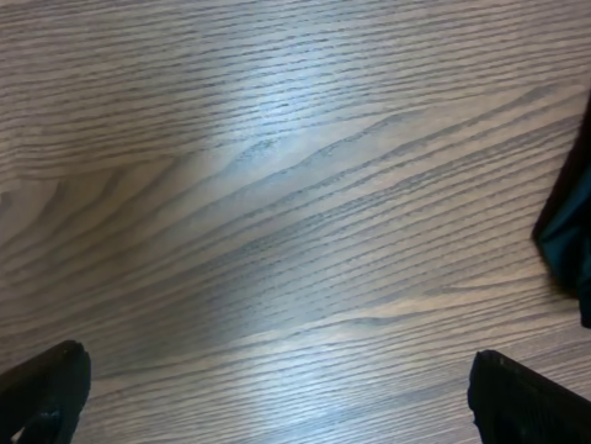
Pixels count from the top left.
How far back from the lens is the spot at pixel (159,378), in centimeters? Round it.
25
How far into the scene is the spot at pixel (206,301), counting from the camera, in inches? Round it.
10
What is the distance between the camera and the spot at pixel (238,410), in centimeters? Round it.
26
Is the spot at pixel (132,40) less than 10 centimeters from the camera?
no
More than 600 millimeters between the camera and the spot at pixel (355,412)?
no
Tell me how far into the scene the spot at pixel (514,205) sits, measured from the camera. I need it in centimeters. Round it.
27
